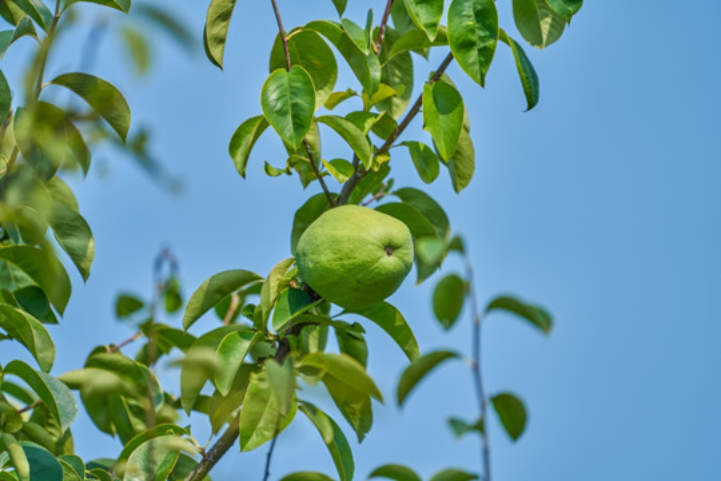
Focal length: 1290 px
Is the dark green leaf @ (x=262, y=414)'s width bigger than 1.7 cm? (Y/N) Y
How wide is the green fruit @ (x=354, y=255) where the fingers would close on it? Measure in centimetres. Answer in a sentence. The green fruit @ (x=354, y=255) is roughly 6.6 cm across.
How far off is the green fruit @ (x=354, y=255) from whoever took this picture? Measure in centimetres. Answer in a sentence. The image puts the green fruit @ (x=354, y=255) at a depth of 82.3 cm.
